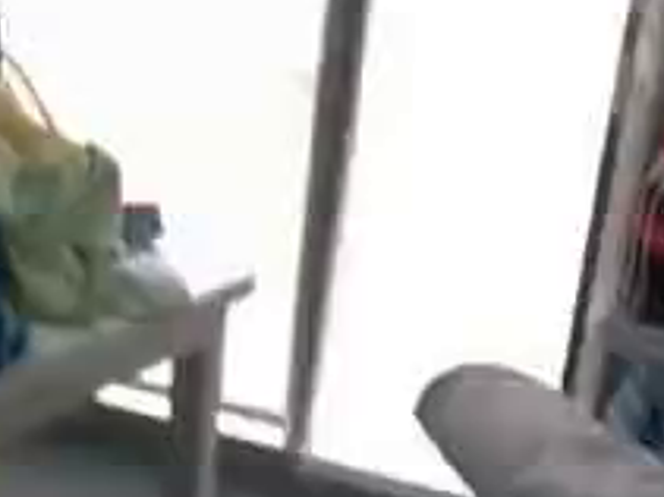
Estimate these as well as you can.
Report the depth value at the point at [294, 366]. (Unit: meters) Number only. 2.180
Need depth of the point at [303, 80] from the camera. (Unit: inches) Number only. 84.0
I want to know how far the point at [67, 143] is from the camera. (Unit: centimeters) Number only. 101.1
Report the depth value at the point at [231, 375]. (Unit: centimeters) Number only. 231.5
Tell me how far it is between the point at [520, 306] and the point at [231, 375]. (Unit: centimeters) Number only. 67.8
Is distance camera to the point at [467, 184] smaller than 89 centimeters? No
